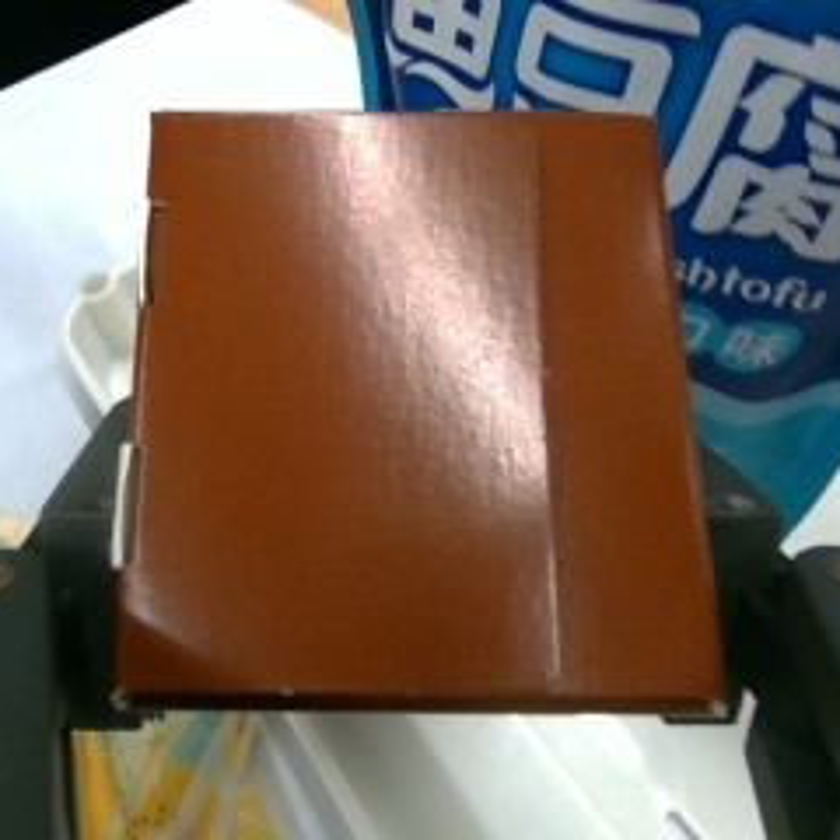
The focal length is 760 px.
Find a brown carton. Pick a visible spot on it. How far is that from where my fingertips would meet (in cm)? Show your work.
Where the fingertips would meet: at (395, 464), depth ≈ 11.2 cm
Brown carton: at (400, 404), depth ≈ 7.8 cm
Ahead = object depth - fingertip depth = 7.8 - 11.2 = -3.4 cm
Right of the fingertips ≈ -0.2 cm
Down from the fingertips ≈ -0.8 cm
Total distance = √(ahead² + right² + down²) = √((-3.4)² + (-0.2)² + (-0.8)²) = 3.5 cm
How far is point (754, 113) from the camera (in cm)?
13.0
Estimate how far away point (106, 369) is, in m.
0.31
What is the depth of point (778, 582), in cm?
7.7
